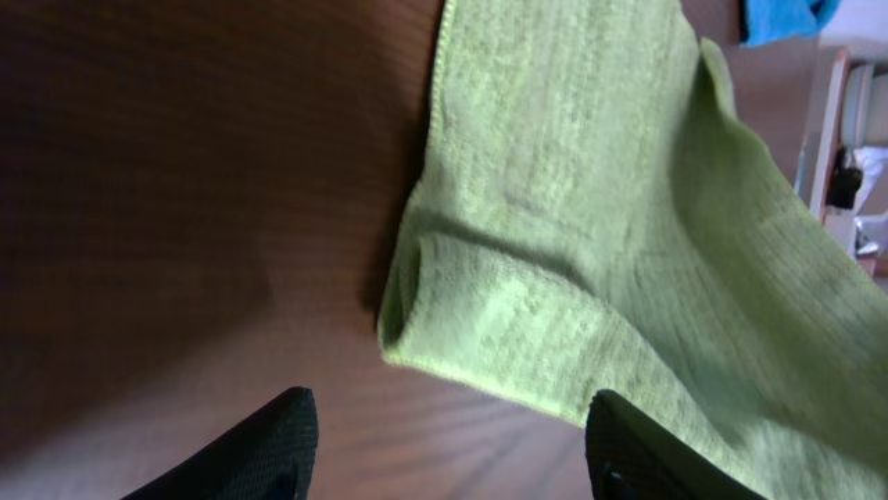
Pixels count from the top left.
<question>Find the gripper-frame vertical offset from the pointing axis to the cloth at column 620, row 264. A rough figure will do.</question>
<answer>45 millimeters down.</answer>
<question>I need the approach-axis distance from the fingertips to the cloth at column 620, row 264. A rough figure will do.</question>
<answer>About 151 millimeters.</answer>
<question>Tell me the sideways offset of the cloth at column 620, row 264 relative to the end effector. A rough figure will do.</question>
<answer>97 millimeters right.</answer>
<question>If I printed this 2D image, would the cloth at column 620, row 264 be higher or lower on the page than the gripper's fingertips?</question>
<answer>Higher.</answer>
